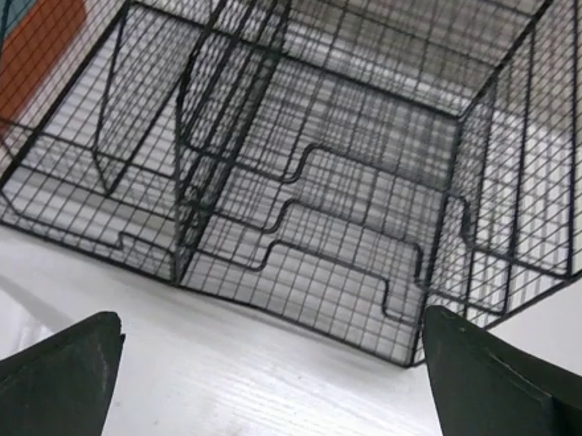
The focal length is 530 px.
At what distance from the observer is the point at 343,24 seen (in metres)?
0.597

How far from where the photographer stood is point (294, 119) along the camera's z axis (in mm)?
555

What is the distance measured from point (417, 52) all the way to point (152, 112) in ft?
0.974

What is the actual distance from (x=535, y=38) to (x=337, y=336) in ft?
1.093

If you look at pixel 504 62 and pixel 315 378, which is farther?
pixel 504 62

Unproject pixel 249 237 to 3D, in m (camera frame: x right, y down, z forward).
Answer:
(-0.038, 0.018, 0.476)

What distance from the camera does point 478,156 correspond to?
22.22 inches

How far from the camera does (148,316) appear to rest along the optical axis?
429mm

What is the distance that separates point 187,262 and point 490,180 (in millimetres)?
326

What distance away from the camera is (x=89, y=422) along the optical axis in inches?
4.76

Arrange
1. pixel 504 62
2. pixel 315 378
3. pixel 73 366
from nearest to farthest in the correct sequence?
pixel 73 366, pixel 315 378, pixel 504 62

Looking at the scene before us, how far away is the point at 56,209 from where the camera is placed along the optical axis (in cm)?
45.8

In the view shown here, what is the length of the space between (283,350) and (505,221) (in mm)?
271

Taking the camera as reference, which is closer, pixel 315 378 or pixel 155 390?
pixel 155 390

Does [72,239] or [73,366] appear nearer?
[73,366]

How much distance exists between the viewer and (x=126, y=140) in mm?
505

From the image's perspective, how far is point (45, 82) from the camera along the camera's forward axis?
1.689 ft

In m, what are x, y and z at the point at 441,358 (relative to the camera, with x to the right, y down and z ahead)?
(0.038, 0.035, 0.129)

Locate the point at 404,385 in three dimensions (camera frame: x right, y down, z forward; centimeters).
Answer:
(9.7, 14.3, 43.8)

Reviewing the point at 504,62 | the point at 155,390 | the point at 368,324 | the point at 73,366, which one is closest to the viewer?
the point at 73,366

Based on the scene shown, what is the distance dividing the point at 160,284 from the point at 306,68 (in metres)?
0.297

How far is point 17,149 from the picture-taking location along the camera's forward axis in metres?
0.477

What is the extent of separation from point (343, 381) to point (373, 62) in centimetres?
36.2
